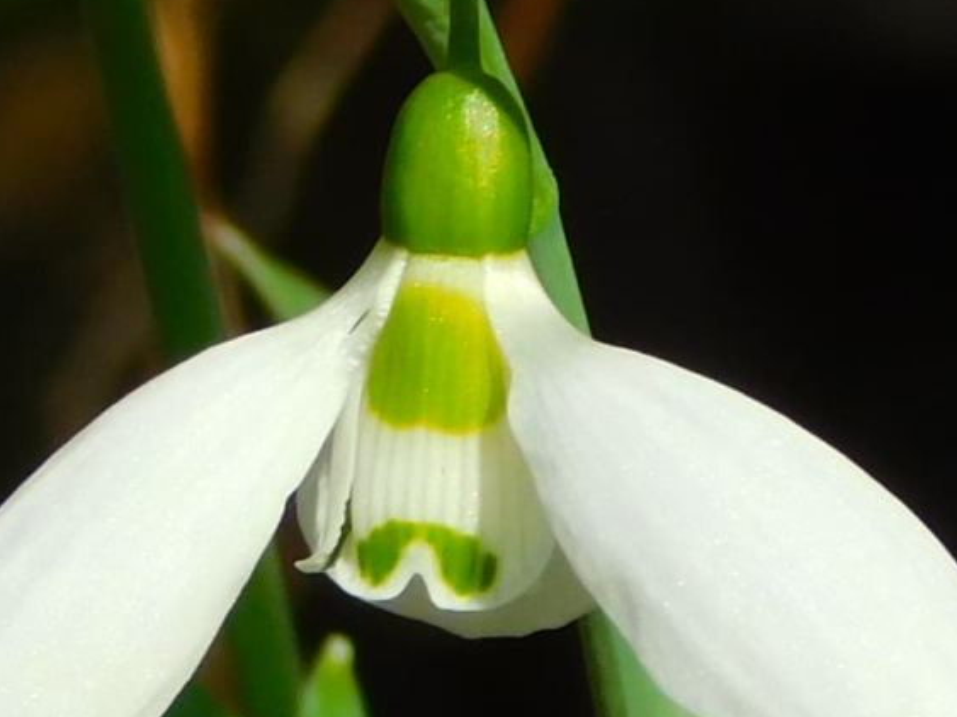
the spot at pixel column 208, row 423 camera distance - 0.115 m
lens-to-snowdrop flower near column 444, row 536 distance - 0.120 m
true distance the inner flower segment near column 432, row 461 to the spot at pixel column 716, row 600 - 0.014 m
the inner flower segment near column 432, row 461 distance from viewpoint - 0.119 m
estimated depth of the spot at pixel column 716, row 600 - 0.109 m
